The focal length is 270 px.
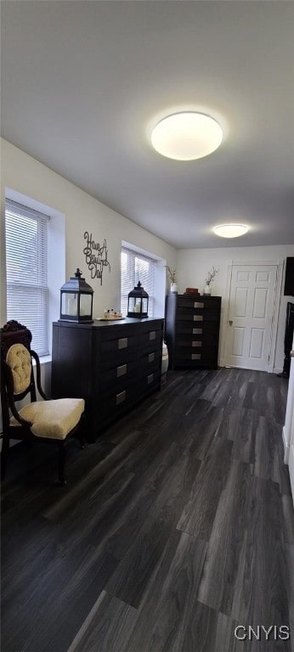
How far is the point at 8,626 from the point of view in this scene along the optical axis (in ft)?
3.36

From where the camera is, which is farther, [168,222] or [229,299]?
[229,299]

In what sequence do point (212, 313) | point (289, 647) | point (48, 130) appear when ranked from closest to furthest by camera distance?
point (289, 647), point (48, 130), point (212, 313)

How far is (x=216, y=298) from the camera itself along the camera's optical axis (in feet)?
16.6

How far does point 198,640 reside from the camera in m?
1.01

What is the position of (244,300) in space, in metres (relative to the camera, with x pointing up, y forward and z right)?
(0.50, 5.31, 1.93)

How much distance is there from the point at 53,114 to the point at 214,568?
266cm

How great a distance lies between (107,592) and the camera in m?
1.16

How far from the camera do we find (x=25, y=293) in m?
2.46

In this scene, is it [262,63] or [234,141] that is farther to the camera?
[234,141]

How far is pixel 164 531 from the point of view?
4.89 ft

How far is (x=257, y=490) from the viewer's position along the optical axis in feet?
6.08

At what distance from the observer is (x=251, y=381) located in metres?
4.49

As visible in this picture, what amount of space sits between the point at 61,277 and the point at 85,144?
3.77 ft

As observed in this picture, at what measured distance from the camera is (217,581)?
1.23 metres

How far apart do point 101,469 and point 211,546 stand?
2.92 ft

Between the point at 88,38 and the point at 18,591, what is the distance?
2.41 meters

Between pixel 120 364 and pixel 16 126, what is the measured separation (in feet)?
6.65

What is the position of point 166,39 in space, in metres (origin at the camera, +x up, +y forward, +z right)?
(1.24, 1.16, 0.08)

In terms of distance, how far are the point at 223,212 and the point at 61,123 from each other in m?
2.16

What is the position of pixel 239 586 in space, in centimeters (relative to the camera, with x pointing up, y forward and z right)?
(-118, 122, 42)

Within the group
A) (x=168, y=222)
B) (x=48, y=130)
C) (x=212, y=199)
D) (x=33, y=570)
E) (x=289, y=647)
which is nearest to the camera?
(x=289, y=647)

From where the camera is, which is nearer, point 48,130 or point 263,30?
point 263,30
